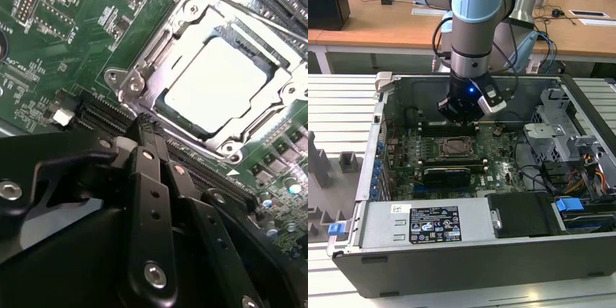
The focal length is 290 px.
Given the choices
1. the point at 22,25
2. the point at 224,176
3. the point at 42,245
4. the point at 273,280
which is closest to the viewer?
the point at 42,245

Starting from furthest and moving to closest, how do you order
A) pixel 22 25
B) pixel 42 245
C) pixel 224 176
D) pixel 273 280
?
pixel 224 176, pixel 22 25, pixel 273 280, pixel 42 245

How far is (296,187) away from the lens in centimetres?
19.6

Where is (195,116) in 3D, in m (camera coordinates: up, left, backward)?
(0.021, -0.023, -0.164)

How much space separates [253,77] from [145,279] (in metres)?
0.124

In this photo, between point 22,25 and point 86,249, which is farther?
point 22,25

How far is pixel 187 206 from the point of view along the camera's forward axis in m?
0.100

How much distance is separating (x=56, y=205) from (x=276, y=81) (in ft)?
0.413

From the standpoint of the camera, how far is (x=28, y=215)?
8.5cm

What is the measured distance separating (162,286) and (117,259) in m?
0.013

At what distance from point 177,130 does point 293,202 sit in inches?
4.19

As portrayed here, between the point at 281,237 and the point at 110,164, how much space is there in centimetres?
18.6

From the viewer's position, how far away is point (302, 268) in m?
0.236

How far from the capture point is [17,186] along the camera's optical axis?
0.069m

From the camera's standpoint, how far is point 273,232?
221mm

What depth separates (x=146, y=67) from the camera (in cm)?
14.9

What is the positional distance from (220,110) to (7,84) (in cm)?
12.3

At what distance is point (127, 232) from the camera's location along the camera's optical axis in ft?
0.244

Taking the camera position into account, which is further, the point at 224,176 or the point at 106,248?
the point at 224,176

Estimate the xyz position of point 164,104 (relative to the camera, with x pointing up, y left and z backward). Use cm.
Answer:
(2.8, -0.6, -16.2)

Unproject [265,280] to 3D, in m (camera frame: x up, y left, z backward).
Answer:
(-0.040, -0.035, -0.095)

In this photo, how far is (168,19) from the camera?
0.137 m

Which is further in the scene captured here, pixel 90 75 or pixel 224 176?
pixel 224 176
